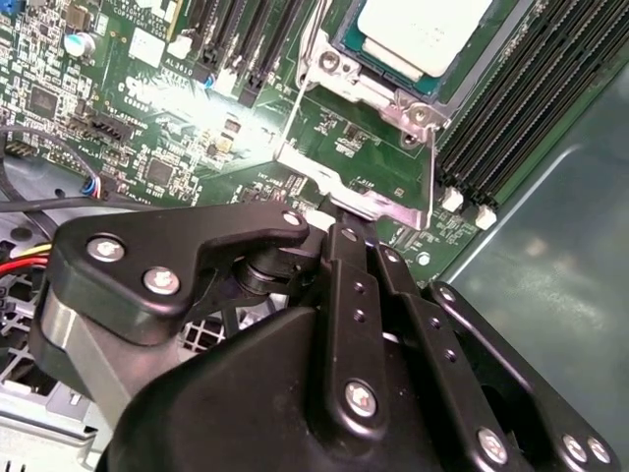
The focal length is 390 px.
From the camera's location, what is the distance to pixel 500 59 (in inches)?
6.51

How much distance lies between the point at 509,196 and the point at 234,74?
0.480 feet

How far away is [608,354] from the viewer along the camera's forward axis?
23.8cm

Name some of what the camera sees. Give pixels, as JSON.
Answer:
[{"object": "cpu cover", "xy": [312, 173]}]

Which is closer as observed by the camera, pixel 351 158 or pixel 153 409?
pixel 153 409

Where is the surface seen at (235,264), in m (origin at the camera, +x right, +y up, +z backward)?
(-0.022, -0.009, -0.110)

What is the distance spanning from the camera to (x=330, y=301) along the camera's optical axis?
0.09 metres

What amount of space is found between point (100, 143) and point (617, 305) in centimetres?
28.9

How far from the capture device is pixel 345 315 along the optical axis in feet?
0.27

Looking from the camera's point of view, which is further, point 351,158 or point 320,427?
point 351,158

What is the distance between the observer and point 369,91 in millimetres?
170

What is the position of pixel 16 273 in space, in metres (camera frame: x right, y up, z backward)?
(-0.157, -0.021, -0.203)

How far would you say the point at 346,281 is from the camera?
94mm

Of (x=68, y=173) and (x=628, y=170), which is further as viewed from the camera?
(x=68, y=173)

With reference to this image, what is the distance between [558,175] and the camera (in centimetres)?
17.9

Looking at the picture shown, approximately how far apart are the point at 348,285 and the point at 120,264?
4.9 cm

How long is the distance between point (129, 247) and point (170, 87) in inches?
4.90

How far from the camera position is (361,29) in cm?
15.4
